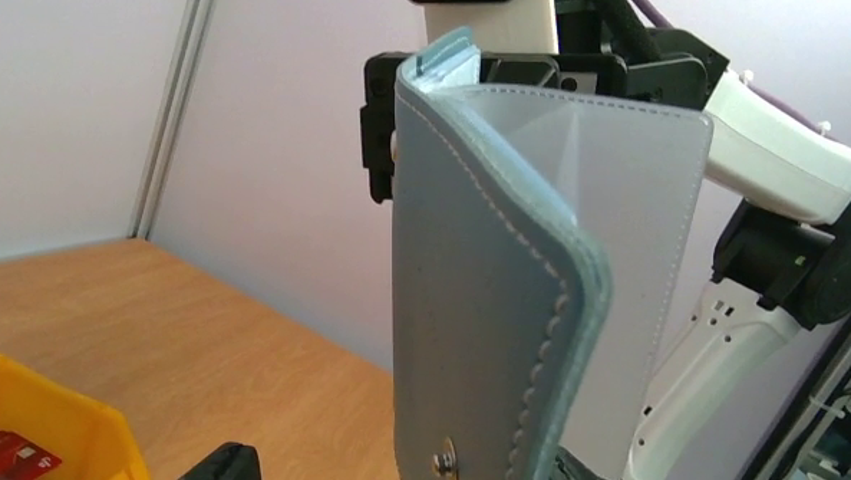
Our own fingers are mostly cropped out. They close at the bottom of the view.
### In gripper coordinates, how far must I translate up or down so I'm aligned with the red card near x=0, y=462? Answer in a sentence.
Shift 9.2 in down.

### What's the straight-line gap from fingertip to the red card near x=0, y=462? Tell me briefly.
roughly 17.4 in

